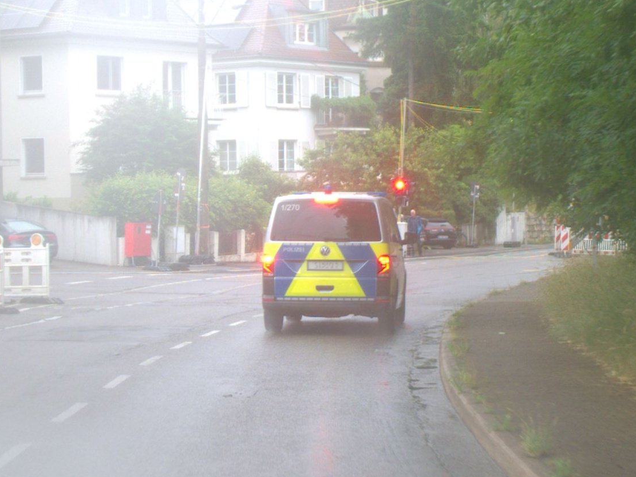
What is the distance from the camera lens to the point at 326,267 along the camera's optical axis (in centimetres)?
2648

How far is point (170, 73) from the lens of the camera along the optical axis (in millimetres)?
74937

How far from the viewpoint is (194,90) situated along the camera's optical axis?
74730 millimetres

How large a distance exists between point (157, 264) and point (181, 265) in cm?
78

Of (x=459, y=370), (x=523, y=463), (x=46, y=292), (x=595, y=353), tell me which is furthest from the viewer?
(x=46, y=292)

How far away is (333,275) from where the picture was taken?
26.5 metres

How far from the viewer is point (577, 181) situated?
20273 millimetres

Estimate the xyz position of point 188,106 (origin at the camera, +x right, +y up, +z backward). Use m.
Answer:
(-4.57, 4.63, -69.14)

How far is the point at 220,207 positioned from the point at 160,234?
14.5 ft

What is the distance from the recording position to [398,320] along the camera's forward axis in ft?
87.6

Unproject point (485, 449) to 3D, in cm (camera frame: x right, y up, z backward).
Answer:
(120, -150, -1408)

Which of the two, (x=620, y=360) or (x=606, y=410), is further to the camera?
(x=620, y=360)

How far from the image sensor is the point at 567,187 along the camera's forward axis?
20.5 m

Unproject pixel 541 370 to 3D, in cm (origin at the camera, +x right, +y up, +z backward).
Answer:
(213, -126, -1884)

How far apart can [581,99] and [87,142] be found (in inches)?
2106

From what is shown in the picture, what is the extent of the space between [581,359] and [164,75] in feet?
181

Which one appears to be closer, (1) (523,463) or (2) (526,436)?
(1) (523,463)

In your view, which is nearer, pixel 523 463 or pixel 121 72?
pixel 523 463

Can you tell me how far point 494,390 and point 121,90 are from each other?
56654mm

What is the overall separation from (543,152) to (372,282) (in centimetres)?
882

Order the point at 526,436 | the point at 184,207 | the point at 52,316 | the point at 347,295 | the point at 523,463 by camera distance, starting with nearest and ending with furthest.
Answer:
the point at 523,463, the point at 526,436, the point at 347,295, the point at 52,316, the point at 184,207

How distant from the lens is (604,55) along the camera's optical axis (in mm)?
16690

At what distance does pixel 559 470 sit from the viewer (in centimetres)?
1150
